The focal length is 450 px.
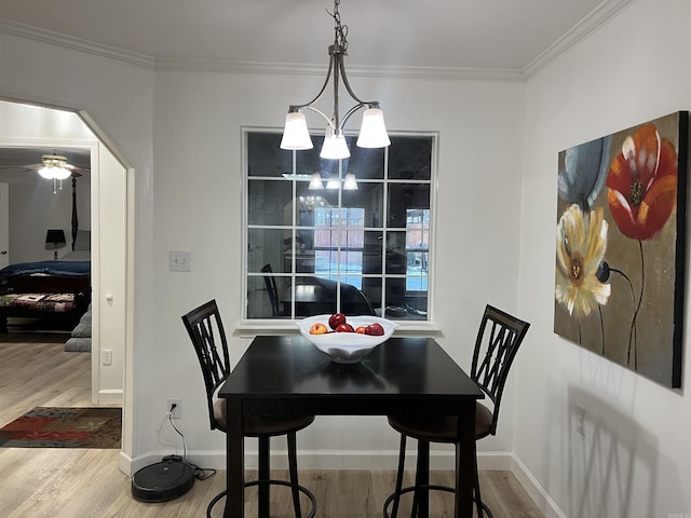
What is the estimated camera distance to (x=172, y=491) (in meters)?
2.42

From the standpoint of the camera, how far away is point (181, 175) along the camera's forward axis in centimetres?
266

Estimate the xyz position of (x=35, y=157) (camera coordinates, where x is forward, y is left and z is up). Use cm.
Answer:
(639, 441, 145)

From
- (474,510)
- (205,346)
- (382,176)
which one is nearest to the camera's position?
(205,346)

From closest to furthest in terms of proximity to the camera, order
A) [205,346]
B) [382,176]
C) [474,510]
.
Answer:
[205,346] < [474,510] < [382,176]

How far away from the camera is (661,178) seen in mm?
1521

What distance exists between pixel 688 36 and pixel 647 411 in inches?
51.3

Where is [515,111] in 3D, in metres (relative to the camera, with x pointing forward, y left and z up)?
(2.71, -1.02, 0.89)

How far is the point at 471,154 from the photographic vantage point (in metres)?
2.72

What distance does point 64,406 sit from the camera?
3674mm

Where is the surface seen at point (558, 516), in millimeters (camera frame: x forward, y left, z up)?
(2209, -1047, -1265)

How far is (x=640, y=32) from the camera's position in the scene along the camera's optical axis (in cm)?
171

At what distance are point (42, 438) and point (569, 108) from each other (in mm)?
3830

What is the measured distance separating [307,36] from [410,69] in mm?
699

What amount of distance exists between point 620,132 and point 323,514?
2.25m

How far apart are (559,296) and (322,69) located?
1.81m

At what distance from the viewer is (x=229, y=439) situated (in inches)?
64.2

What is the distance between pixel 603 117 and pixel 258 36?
1655mm

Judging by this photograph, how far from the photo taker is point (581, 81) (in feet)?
6.93

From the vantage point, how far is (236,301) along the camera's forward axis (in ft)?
8.95

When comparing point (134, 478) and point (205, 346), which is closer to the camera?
point (205, 346)

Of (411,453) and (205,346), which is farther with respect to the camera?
(411,453)

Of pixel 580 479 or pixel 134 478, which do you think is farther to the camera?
pixel 134 478
